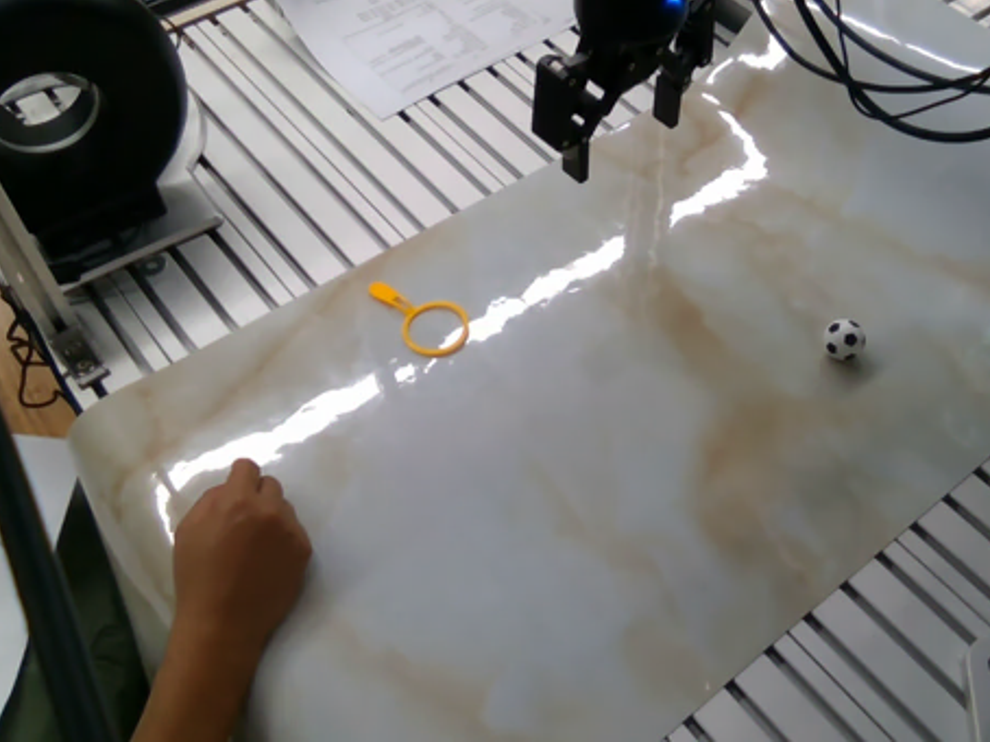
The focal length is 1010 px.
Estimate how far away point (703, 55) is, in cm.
72.3
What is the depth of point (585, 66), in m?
0.655
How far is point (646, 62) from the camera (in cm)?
68.5
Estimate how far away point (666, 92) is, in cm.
74.3
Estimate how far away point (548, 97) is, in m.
0.655
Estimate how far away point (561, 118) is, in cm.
65.9
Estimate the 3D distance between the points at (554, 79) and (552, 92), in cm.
1.5
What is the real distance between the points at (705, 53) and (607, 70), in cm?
9.8
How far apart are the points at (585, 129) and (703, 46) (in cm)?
11.2
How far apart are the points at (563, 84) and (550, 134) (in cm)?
4.3
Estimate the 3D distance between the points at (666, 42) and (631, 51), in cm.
2.5
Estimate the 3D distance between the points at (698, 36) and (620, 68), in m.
0.082
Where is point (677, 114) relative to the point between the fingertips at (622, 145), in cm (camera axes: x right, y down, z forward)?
4.1, -2.4, 0.4
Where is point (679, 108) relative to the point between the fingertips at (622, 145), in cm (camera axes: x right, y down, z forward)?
4.2, -2.8, 0.1
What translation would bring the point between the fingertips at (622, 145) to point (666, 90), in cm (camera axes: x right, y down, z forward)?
3.2, -3.9, -0.4
